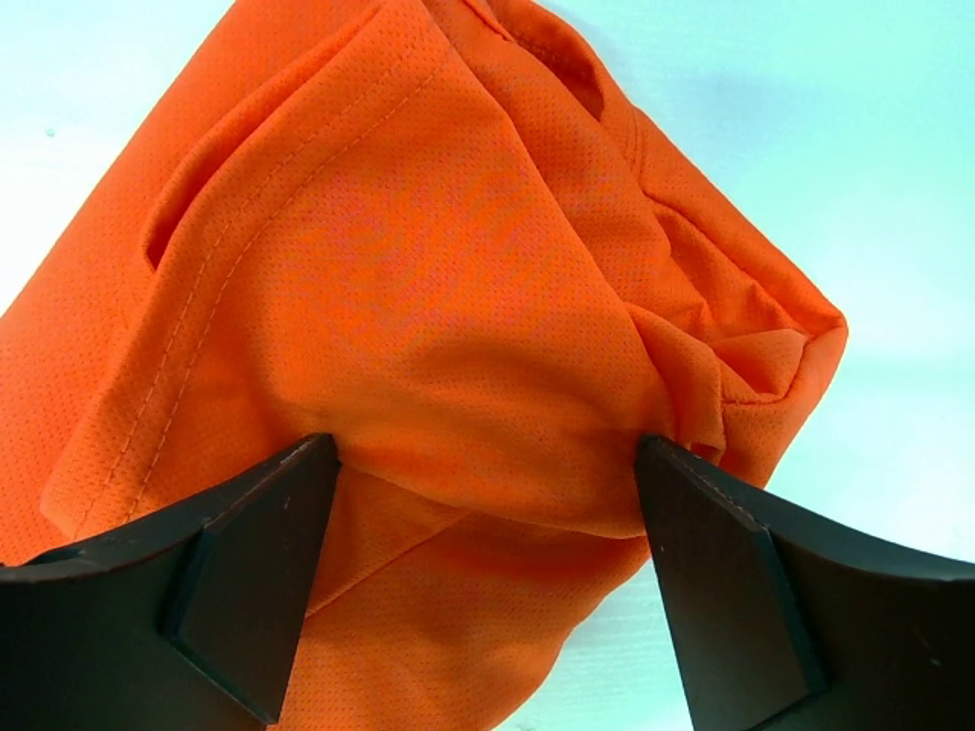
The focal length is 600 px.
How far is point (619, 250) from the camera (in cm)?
14.2
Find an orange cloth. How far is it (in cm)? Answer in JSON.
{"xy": [393, 227], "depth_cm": 13.1}
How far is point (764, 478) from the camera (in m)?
0.151
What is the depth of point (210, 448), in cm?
12.8
